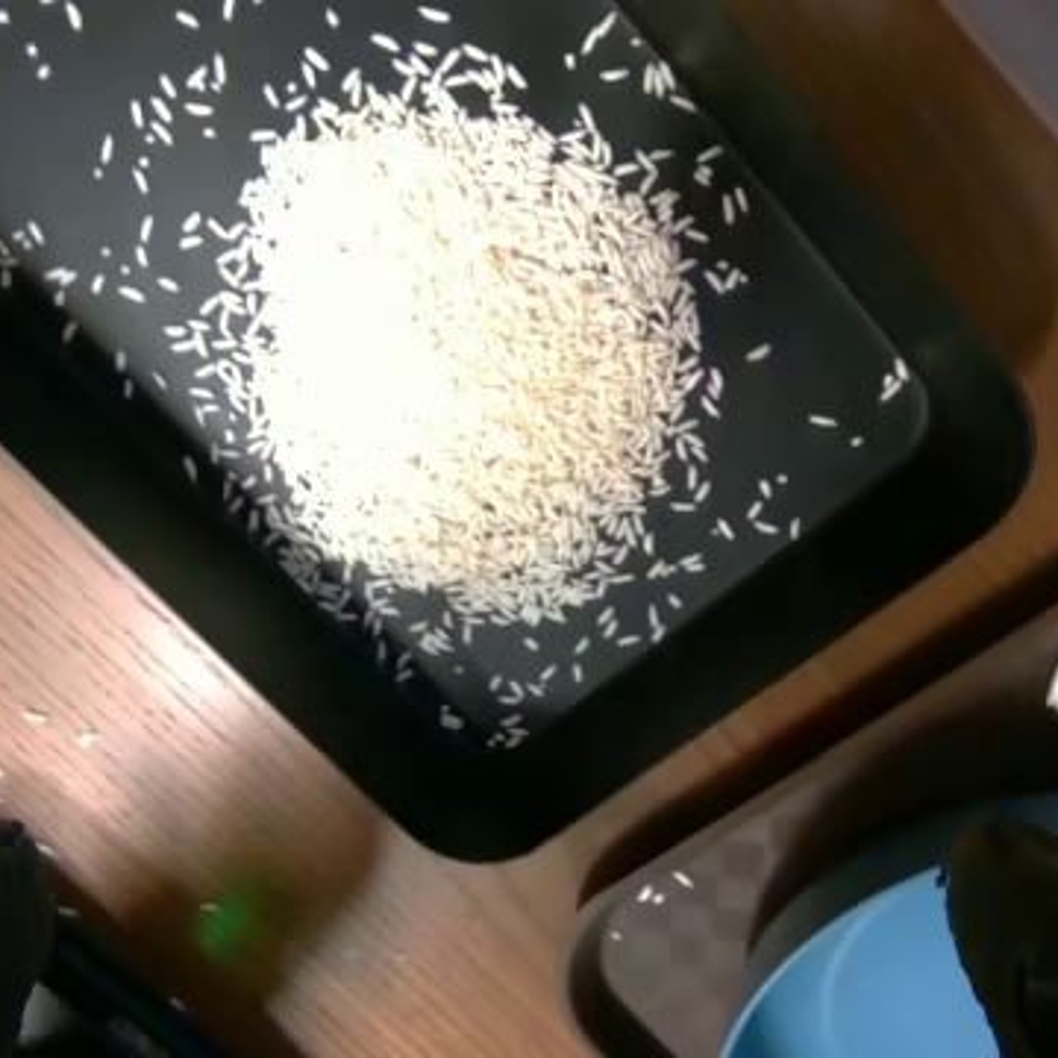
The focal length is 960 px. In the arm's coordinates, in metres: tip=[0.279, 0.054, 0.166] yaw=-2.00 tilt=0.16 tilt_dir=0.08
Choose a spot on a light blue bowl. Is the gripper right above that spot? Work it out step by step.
Light blue bowl: pixel (865, 997)
Going straight down, the gripper lands at: (534, 457)
Error right in the image ≈ 0.113 m
Error up in the image ≈ -0.178 m
Image right, in the arm's axes = (cos(yaw), sin(yaw)) = (cos(-2.00), sin(-2.00)) = (-0.416, -0.909)
Image up, in the arm's axes = (-sin(yaw), cos(yaw)) = (0.909, -0.416)
Move = error right × image right + error up × image up = 0.113 × (-0.416, -0.909) + (-0.178) × (0.909, -0.416) = (-0.209, -0.029) m
Goal = tip + move = (0.279, 0.054) + (-0.209, -0.029) = (0.070, 0.025) m
Distance to move = √((-0.209)² + (-0.029)²) = 0.211 m
Lined up (within 0.02 m)? 0.211 ≥ 0.02, so no
